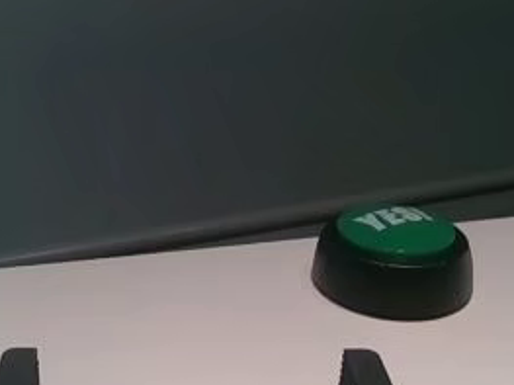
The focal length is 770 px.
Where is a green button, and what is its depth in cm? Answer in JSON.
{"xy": [405, 233], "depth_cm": 41.6}
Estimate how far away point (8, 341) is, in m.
0.40
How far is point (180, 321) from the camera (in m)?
0.41
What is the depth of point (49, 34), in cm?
91.8
